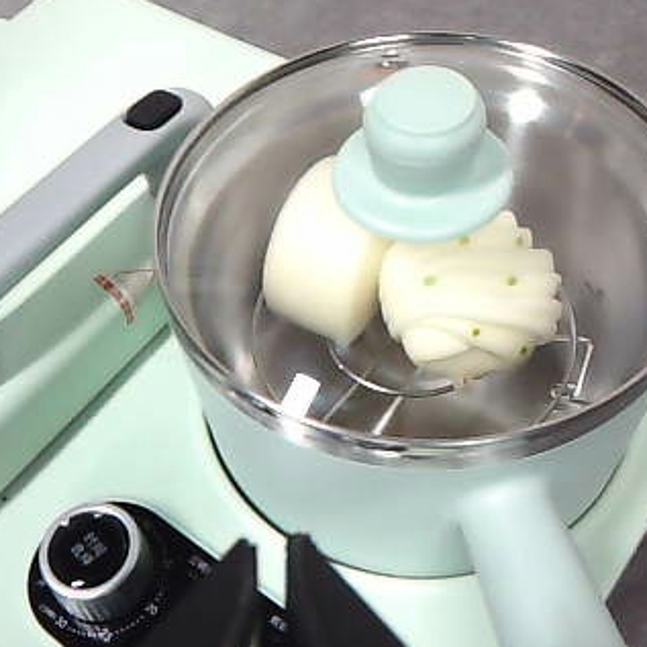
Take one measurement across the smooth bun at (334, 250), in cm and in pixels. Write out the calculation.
True size ~ 3.7 cm
Edge pixels: (272, 235), (381, 262)
Apparent size = sqrt((381 - 272)**2 + (262 - 235)**2) = 112 px
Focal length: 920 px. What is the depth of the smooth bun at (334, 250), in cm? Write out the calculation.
Depth = focal length * true size / apparent size = 920 * 3.7 / 112 = 30.4 cm
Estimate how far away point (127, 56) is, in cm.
41.5
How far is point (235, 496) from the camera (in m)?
0.320
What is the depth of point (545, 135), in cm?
28.7
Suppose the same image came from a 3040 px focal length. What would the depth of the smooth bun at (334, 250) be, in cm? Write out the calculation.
Depth = focal length * true size / apparent size = 3040 * 3.7 / 112 = 100.4 cm
